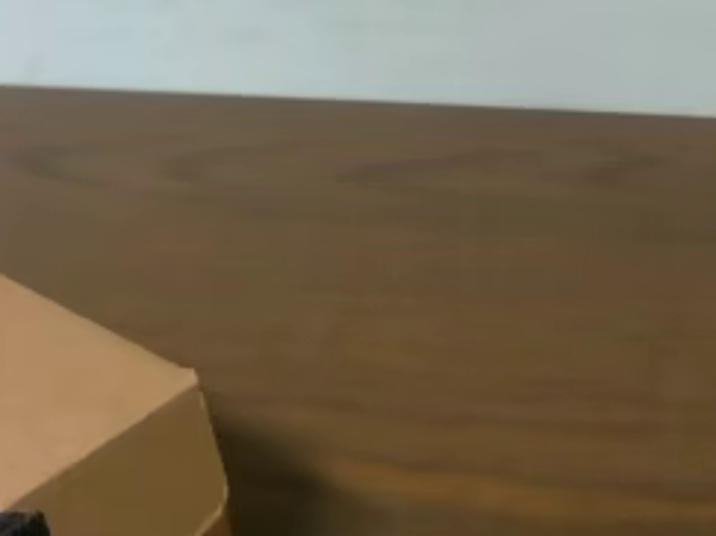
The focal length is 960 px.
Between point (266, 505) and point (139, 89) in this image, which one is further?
point (139, 89)

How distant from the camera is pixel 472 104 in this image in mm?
599

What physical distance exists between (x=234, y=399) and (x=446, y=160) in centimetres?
22.1

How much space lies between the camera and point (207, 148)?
0.580 m

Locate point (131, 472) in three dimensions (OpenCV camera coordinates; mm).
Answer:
(-50, 46, 228)

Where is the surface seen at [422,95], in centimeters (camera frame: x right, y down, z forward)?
(4.2, -10.8, 59.9)

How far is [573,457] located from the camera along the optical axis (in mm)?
342

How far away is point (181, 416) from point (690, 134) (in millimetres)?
425

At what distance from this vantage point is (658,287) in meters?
0.428

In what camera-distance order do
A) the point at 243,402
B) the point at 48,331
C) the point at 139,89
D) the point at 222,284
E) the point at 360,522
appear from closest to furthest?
1. the point at 48,331
2. the point at 360,522
3. the point at 243,402
4. the point at 222,284
5. the point at 139,89

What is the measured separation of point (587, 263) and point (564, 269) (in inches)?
0.52

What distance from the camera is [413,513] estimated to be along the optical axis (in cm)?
32.8

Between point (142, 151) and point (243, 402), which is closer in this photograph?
point (243, 402)

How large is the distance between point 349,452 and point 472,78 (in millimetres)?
302

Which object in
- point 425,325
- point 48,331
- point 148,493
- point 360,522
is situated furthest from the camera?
point 425,325

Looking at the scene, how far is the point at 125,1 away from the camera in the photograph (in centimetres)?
61.4

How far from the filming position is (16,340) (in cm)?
25.4

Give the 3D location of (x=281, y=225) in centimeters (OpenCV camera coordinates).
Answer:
(-3.6, -2.2, 49.8)

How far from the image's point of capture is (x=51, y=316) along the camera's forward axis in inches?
10.32

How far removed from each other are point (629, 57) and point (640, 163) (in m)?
0.070

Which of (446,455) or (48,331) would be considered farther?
(446,455)

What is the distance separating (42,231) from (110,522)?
0.306m

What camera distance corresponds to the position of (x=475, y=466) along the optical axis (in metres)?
0.344
